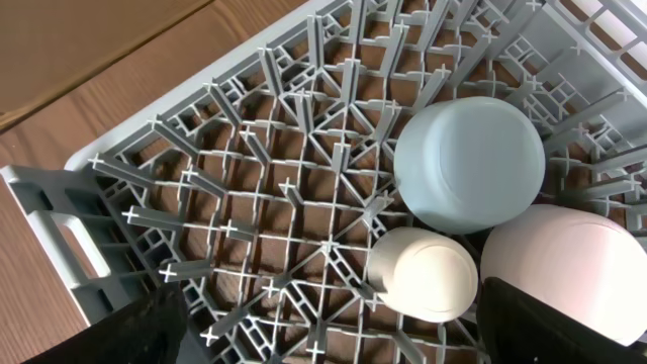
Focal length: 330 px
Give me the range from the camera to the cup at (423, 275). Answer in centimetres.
Close to 22.3 centimetres.

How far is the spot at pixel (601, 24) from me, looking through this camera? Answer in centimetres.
It's 33.1 centimetres away.

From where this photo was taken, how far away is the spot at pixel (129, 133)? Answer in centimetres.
Estimated at 33.2 centimetres.

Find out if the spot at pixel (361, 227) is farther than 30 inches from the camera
no

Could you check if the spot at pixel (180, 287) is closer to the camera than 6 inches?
no

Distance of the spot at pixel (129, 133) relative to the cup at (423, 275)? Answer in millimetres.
My estimate is 309 millimetres.

